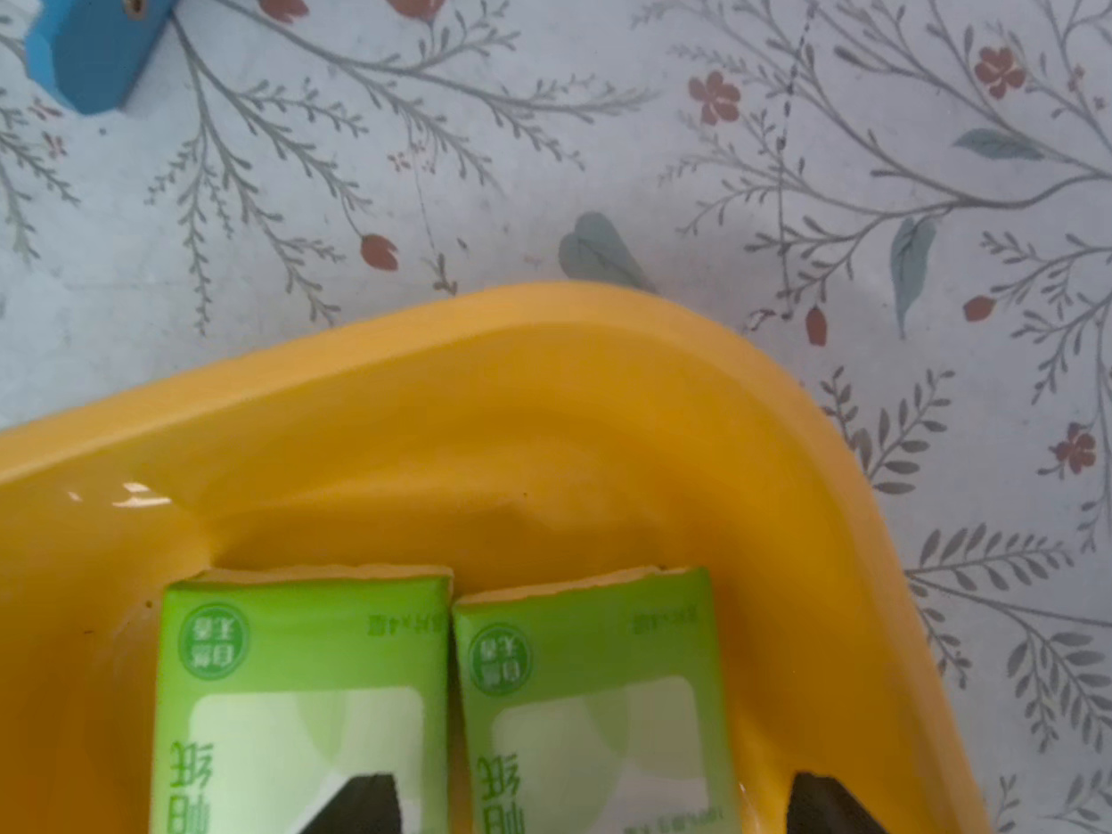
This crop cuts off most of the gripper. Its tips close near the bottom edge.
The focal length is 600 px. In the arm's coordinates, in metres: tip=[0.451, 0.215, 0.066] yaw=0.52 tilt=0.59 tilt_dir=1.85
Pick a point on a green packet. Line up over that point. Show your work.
Green packet: pixel (607, 809)
Spot straight below the gripper: (577, 769)
Gap right in the picture ≈ 0.005 m
Gap up in the picture ≈ -0.007 m
Picture right, in the arm's axes = (cos(yaw), sin(yaw)) = (cos(0.52), sin(0.52)) = (0.868, 0.497)
Picture up, in the arm's axes = (-sin(yaw), cos(yaw)) = (-0.497, 0.868)
Move = gap right × picture right + gap up × picture up = 0.005 × (0.868, 0.497) + (-0.007) × (-0.497, 0.868) = (0.008, -0.004) m
New position = tip + move = (0.451, 0.215) + (0.008, -0.004) = (0.459, 0.211) m
Length of the move = √(0.008² + (-0.004)²) = 0.009 m
Lined up already (within 0.02 m)? 0.009 < 0.02, so yes
